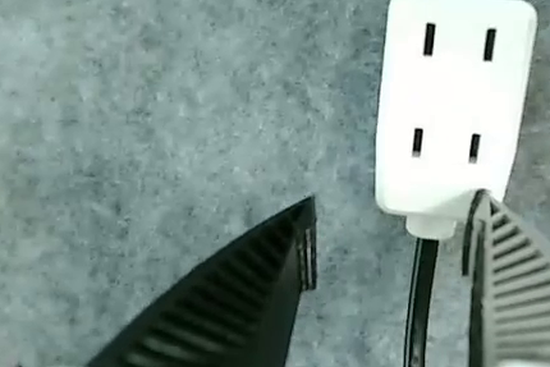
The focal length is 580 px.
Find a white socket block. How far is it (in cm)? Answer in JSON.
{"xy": [455, 104], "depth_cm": 11.9}
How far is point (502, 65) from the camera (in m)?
0.116
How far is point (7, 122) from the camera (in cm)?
17.1
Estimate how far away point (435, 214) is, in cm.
12.7
